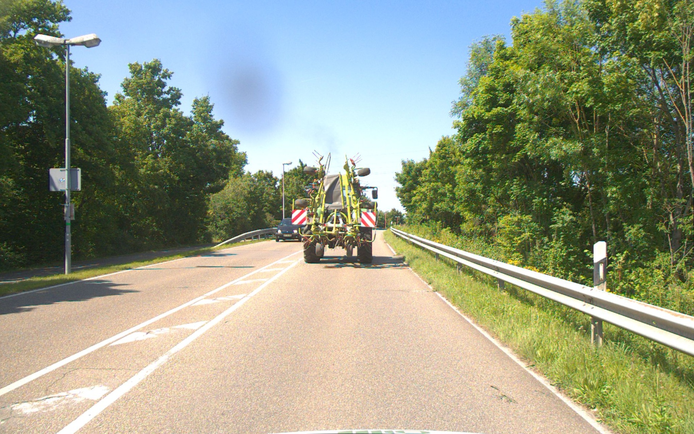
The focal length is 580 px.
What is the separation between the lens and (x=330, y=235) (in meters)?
19.7

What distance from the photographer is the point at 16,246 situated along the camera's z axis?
22.7 meters

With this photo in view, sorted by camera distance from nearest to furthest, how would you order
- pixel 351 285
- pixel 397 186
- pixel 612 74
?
pixel 351 285
pixel 612 74
pixel 397 186

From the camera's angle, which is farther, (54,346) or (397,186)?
(397,186)

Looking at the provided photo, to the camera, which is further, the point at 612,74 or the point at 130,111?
the point at 130,111

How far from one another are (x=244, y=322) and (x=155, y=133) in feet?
109

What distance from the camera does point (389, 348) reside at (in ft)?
22.3

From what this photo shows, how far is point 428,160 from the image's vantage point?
184 ft

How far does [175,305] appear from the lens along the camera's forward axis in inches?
393

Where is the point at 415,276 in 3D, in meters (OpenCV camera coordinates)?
(1.63, 1.55, 15.13)

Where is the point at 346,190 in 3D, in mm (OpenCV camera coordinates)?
(-191, -670, 17719)

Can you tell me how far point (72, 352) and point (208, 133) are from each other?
3342 cm

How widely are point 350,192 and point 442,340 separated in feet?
35.4

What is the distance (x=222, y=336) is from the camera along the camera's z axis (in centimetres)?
736

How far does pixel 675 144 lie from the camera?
16.0 meters

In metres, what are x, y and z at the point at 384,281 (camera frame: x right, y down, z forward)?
(0.75, 1.54, 13.76)

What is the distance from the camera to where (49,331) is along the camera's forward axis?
7.64 meters

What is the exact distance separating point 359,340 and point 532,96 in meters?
11.7

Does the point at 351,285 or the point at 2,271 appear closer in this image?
the point at 351,285

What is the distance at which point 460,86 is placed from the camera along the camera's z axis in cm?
2641

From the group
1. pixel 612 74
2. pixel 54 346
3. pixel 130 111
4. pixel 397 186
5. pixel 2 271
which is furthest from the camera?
pixel 397 186

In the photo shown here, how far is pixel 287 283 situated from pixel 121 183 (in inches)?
955

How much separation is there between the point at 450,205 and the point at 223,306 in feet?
128
